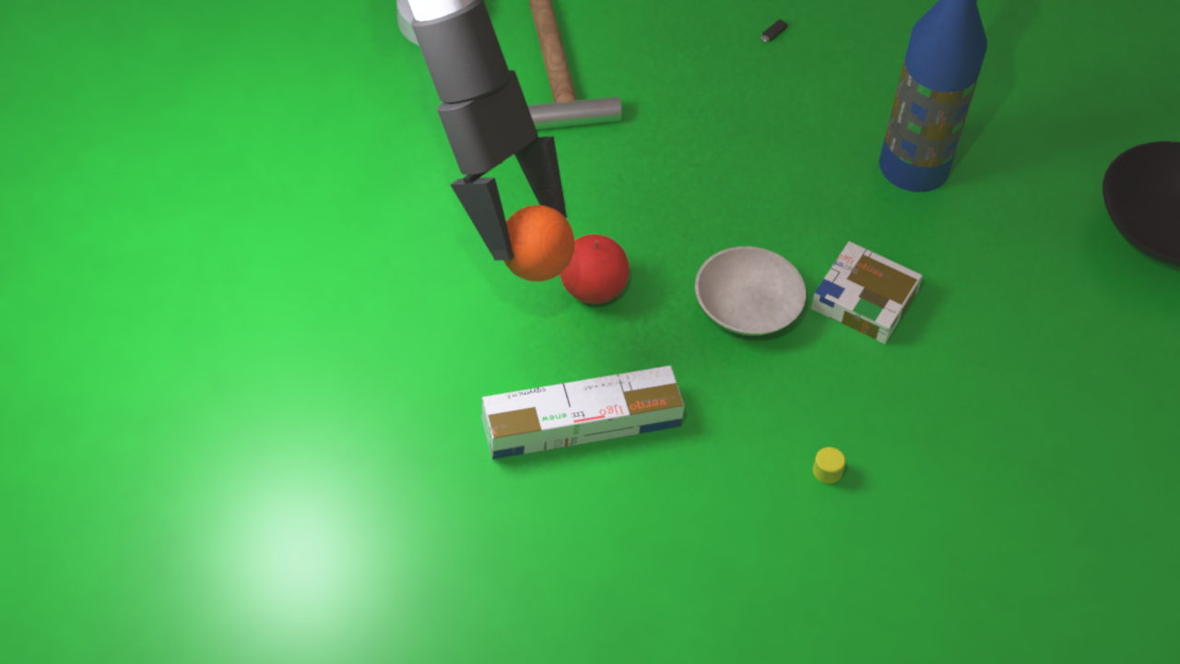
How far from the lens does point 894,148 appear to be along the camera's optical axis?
79.72 inches

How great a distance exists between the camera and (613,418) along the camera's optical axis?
1814mm

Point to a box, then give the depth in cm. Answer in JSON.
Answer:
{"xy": [867, 292], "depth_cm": 193.2}

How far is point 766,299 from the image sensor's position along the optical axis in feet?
6.40

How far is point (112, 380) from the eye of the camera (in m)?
1.85

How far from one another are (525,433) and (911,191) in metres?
0.53

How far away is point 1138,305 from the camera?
1976 mm

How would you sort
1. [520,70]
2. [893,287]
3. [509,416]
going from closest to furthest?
[509,416]
[893,287]
[520,70]

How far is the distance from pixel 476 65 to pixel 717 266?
386 millimetres

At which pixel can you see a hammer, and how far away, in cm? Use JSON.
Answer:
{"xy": [562, 81], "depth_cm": 208.9}

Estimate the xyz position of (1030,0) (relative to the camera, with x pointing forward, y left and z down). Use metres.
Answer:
(2.243, -0.508, -0.382)

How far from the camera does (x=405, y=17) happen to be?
2126mm

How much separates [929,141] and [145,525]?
0.87 meters

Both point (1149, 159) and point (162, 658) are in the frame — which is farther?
point (1149, 159)

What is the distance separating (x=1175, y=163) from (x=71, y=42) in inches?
47.05

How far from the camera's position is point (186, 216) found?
1.98 meters

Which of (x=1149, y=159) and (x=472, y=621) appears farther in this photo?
(x=1149, y=159)

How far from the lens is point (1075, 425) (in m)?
1.88

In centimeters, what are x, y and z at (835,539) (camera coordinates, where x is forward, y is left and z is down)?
(178.8, -22.6, 19.0)
